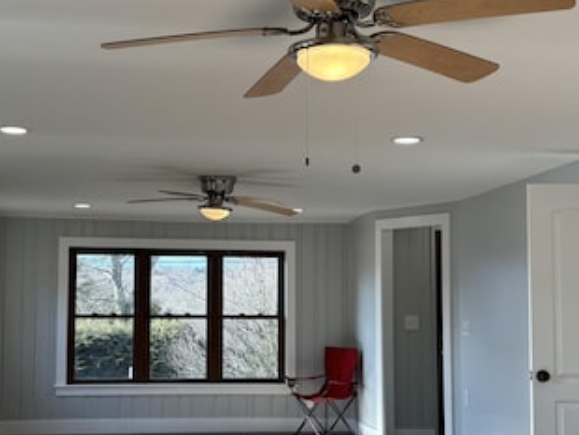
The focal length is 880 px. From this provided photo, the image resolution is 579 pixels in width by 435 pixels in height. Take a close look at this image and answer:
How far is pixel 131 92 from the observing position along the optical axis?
405 cm

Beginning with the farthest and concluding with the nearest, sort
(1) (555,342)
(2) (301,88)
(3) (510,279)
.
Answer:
(3) (510,279), (1) (555,342), (2) (301,88)

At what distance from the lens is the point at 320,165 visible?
613 cm

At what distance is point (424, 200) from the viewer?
789cm

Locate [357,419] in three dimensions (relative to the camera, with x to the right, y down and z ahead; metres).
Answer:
(0.72, 2.14, 9.34)

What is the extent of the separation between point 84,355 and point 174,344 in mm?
963

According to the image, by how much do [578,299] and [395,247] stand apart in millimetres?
3517

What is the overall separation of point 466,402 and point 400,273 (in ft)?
5.58

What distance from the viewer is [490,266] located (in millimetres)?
7068

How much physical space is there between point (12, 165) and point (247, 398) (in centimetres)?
440

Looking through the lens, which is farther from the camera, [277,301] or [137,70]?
[277,301]

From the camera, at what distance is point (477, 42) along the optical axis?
3.35m

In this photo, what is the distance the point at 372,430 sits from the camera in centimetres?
876

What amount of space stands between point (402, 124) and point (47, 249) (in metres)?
5.60

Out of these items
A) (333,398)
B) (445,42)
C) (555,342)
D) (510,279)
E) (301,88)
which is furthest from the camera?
(333,398)

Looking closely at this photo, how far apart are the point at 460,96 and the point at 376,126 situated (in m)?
0.73

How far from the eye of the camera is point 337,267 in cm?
984

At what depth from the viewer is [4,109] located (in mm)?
4366

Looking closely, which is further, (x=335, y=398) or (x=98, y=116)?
(x=335, y=398)

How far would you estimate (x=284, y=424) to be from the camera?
9.47 meters

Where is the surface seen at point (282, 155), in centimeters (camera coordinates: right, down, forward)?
(-5, -40, 576)

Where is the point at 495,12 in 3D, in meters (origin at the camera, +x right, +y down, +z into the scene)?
(0.52, -0.52, 2.30)
